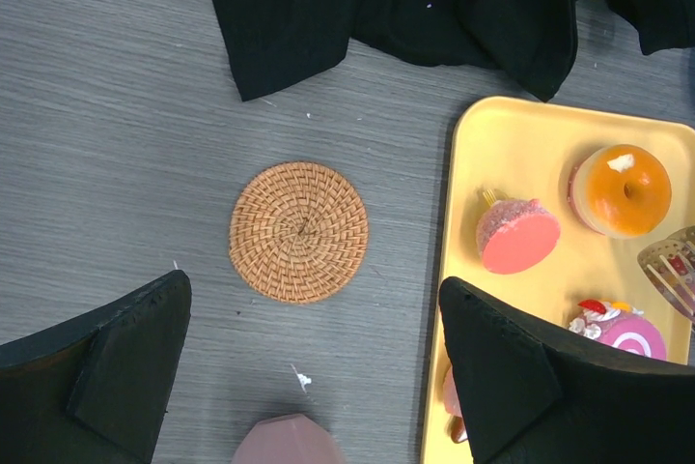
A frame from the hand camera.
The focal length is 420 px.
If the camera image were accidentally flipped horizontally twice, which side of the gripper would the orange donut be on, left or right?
Right
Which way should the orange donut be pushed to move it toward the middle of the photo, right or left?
Left
